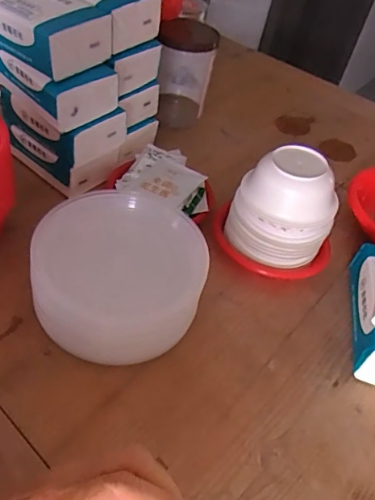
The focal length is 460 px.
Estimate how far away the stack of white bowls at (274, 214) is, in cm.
54.6
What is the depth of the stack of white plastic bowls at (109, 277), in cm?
48.6
